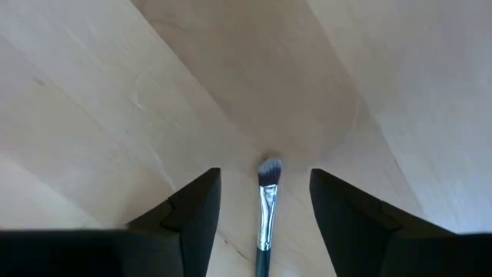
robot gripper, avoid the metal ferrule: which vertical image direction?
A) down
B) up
B
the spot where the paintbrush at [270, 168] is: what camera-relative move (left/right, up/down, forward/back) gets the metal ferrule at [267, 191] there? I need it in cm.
0.1cm right / 1.2cm up / 0.4cm back.
